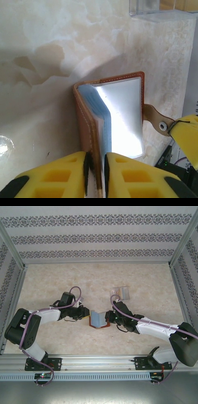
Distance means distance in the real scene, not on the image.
The direct distance between point (42, 139) and point (38, 29) works out to 80 mm.
Checking point (53, 123) against point (27, 85), the farther from the camera turns out to be point (53, 123).
When point (42, 139) and point (173, 84) are compared by distance to the camera, the closer is point (42, 139).
Judging by eye, point (66, 25) is 125 mm from the camera.
Seen from the camera, point (45, 106) lies at a depth of 122 mm.
Along the camera's viewing axis, point (38, 29) is 107 mm out.
